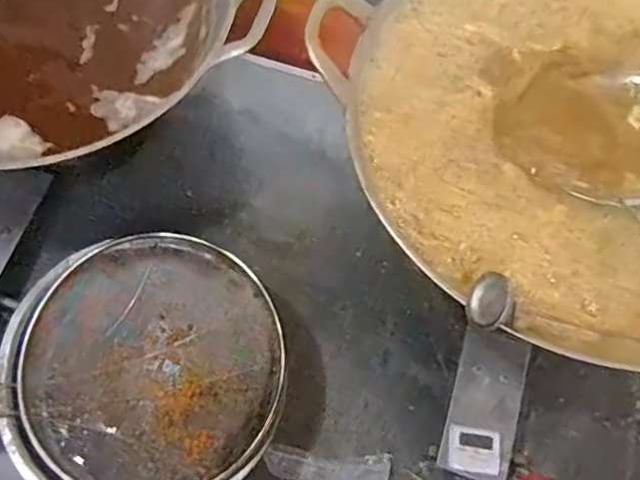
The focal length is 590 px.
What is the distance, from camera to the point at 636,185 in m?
0.646

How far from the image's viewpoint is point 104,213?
85.0cm

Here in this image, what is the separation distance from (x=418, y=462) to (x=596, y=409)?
26.3 cm

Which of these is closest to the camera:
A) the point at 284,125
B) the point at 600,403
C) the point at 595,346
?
the point at 595,346

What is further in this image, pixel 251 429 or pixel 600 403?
pixel 600 403

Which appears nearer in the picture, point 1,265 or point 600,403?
point 1,265

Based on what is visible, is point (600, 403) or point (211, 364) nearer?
point (211, 364)

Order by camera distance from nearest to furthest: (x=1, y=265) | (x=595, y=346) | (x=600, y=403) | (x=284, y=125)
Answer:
1. (x=595, y=346)
2. (x=1, y=265)
3. (x=600, y=403)
4. (x=284, y=125)

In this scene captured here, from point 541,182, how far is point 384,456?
15.30 inches

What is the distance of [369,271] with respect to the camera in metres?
0.909

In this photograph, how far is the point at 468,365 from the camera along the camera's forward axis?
2.565ft

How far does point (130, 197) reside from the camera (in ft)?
2.847

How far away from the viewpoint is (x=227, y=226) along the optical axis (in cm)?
90.9

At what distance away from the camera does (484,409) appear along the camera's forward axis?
76.7cm

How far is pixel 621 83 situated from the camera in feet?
2.348

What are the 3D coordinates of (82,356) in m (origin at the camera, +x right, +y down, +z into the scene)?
(-0.299, 0.146, 0.705)

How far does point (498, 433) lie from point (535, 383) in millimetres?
150

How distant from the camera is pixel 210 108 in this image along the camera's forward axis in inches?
37.61

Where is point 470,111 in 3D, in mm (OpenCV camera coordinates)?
(163, -141, 690)

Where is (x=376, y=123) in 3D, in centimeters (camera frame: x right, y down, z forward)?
(5.9, -12.6, 67.1)

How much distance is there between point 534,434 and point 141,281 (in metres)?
0.578

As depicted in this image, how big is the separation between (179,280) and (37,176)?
0.885 feet

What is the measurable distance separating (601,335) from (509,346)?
0.192 meters
